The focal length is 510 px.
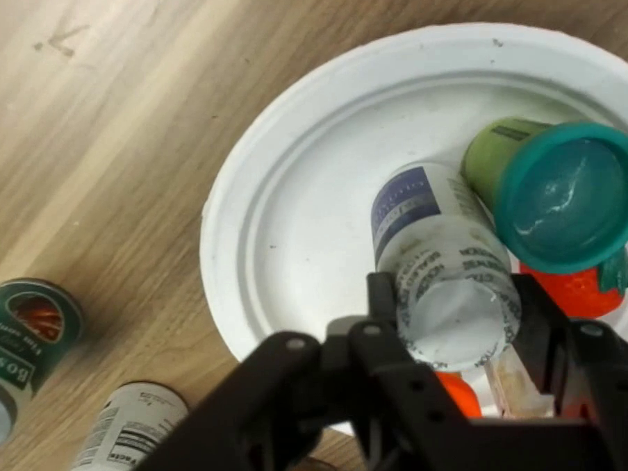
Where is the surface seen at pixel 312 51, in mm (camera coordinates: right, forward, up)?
(0, 198, 71)

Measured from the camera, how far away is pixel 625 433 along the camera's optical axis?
0.079 meters

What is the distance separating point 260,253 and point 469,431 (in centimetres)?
16.3

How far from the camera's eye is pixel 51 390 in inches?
11.92

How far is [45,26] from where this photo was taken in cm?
20.3

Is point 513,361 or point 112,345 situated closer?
point 513,361

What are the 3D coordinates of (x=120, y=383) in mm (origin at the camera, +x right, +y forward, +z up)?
(-107, 296, -83)

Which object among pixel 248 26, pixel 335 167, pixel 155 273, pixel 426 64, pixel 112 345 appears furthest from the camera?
pixel 112 345

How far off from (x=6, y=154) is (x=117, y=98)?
0.058 meters

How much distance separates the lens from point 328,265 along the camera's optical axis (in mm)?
244

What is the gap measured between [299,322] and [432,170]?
10.8 centimetres

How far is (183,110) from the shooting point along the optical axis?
0.214 meters

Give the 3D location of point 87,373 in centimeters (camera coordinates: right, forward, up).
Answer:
(-12.4, 29.4, -7.6)

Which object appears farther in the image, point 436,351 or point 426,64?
point 426,64

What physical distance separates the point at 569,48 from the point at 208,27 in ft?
0.430

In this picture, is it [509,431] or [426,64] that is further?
[426,64]

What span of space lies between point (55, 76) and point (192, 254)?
0.304ft

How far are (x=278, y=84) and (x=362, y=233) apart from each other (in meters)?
0.075

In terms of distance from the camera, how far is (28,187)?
239 millimetres

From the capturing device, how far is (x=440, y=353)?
0.490 feet

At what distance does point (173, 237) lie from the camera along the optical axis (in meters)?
0.246

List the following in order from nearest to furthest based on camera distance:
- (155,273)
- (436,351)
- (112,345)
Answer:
(436,351) → (155,273) → (112,345)

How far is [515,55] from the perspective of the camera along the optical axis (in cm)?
16.9
